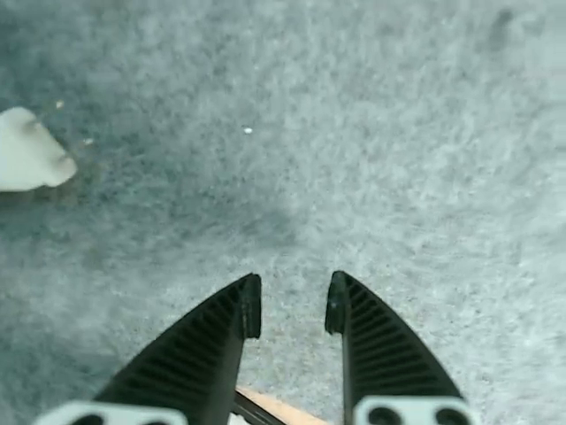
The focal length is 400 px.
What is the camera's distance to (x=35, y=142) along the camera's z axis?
119 mm

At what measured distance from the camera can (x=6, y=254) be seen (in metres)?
0.14

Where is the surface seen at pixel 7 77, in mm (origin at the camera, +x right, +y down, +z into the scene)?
(-85, -40, 119)

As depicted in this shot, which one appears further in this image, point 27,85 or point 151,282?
point 151,282

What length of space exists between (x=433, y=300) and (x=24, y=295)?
0.15 metres

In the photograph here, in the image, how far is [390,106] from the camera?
124 millimetres

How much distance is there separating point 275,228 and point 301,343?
48mm

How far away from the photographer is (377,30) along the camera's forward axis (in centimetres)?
11.7

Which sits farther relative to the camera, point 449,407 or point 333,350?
point 333,350

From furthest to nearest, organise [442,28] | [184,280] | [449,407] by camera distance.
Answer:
[184,280]
[442,28]
[449,407]

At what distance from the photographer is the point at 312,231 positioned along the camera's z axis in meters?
0.14

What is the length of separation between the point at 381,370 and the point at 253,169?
7.2cm

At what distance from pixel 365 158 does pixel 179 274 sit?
0.08 metres

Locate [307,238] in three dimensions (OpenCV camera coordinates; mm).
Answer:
(5, 9, 138)

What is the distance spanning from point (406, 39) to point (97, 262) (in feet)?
0.41

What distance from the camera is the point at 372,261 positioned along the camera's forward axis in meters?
0.14

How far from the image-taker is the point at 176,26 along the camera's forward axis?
115 millimetres

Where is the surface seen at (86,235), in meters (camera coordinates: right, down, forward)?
(-0.071, 0.008, 0.137)

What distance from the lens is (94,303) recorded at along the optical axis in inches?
5.73

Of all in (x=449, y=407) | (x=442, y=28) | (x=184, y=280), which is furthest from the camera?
(x=184, y=280)

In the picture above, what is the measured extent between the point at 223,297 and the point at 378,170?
6.4 cm

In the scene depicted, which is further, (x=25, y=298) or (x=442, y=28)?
(x=25, y=298)

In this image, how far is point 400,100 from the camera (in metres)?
0.12
